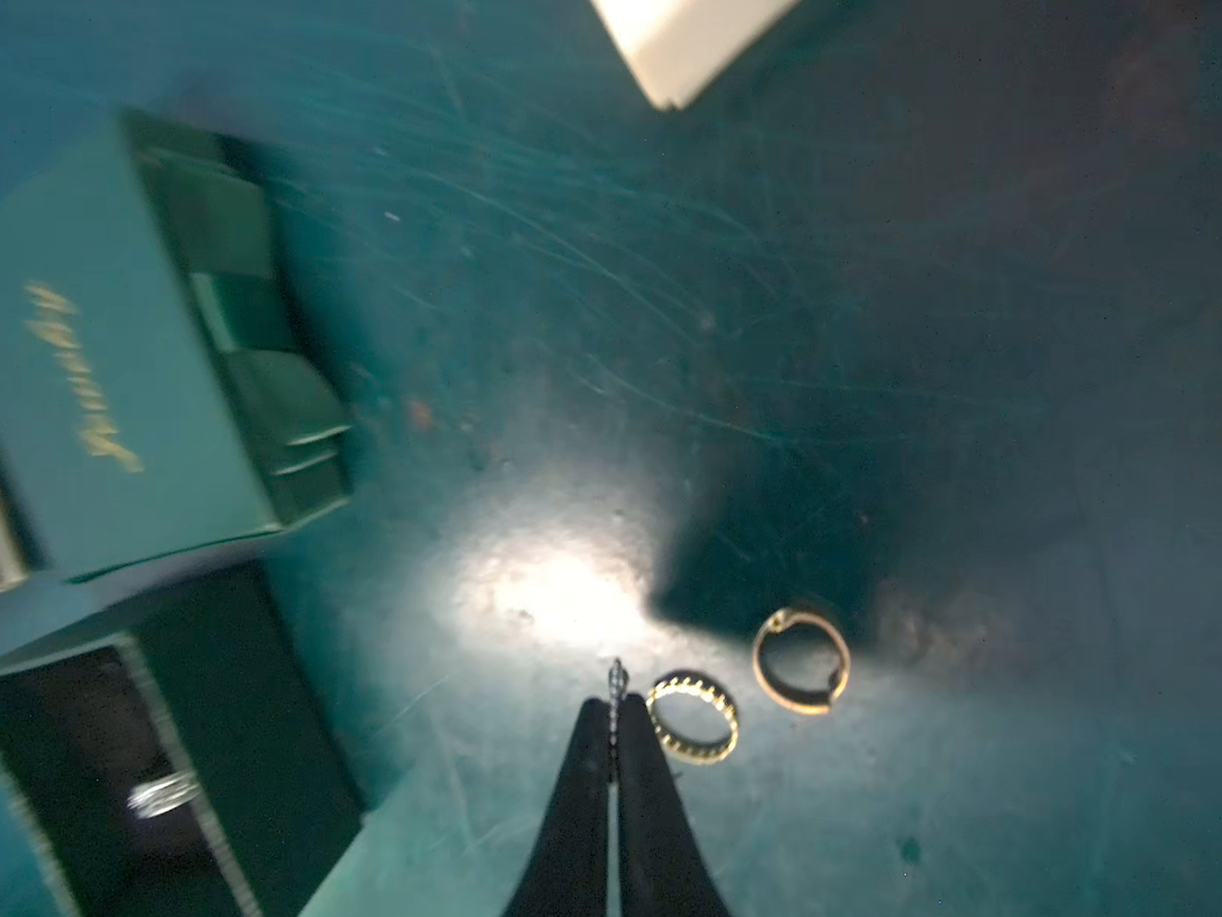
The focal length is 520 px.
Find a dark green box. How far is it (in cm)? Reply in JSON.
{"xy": [166, 686], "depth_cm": 12.1}
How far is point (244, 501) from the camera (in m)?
0.11
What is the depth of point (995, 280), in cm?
8.3
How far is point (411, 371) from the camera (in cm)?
11.9
